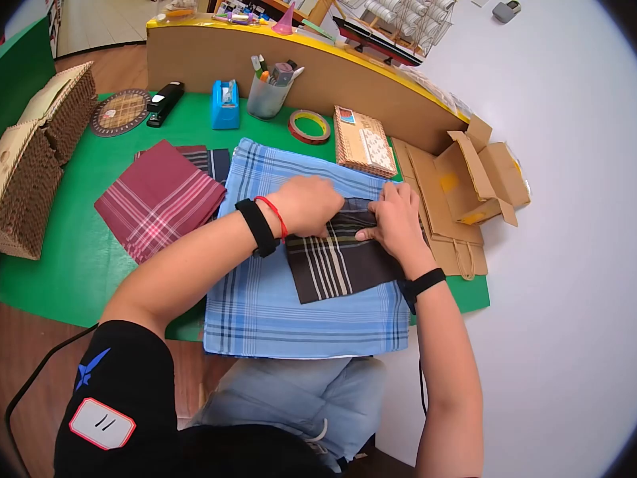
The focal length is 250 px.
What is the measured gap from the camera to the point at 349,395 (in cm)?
53.3

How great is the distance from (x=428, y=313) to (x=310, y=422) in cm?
36.2

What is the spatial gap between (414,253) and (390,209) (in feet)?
0.274

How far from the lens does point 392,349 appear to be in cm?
39.2

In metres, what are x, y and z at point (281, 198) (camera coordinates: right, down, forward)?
(-0.043, -0.047, 0.281)

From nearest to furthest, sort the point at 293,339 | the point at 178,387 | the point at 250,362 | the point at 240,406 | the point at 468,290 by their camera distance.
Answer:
the point at 293,339, the point at 240,406, the point at 250,362, the point at 468,290, the point at 178,387

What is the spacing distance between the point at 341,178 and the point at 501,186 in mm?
484

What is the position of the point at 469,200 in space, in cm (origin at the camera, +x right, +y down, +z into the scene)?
(40.8, -10.3, 56.4)

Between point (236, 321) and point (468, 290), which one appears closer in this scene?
point (236, 321)

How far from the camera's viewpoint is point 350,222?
44.9 centimetres

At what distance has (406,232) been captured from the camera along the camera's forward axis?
37.4cm

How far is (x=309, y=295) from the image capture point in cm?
36.5

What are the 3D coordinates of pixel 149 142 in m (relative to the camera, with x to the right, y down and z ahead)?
(-0.316, -0.185, 0.353)

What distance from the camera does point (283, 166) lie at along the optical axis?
1.413ft

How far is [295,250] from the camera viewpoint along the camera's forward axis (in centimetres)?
38.3

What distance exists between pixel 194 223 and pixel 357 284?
282mm

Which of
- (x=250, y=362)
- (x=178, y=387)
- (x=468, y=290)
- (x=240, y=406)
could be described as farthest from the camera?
(x=178, y=387)

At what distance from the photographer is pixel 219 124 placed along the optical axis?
404mm

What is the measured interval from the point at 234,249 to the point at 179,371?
827 mm

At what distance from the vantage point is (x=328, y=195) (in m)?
0.329

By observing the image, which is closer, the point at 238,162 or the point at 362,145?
the point at 238,162

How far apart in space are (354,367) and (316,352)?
1.190ft

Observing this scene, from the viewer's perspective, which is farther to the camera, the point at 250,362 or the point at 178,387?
the point at 178,387
